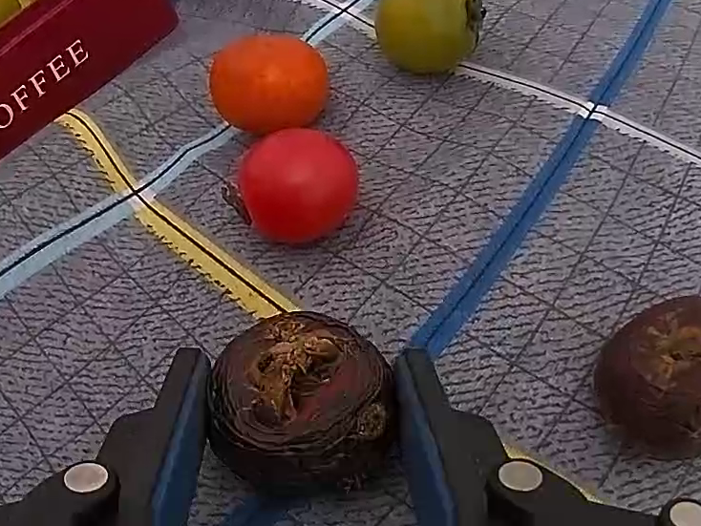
Question: For an observer way out past the red fruit @ [296, 183] and the brown fruit @ [684, 373], facing the camera, which would be the background object, the red fruit @ [296, 183] or the brown fruit @ [684, 373]?
Answer: the brown fruit

Question: From the camera's view, the space between the red fruit @ [296, 183] and the brown fruit @ [684, 373] lies on which side of the red fruit @ [296, 183], left or right?
Answer: right

Question: To widen the gap between the red fruit @ [296, 183] and the brown fruit @ [684, 373] by moving only the red fruit @ [296, 183], should it be shoved left or right in the image?
Answer: left

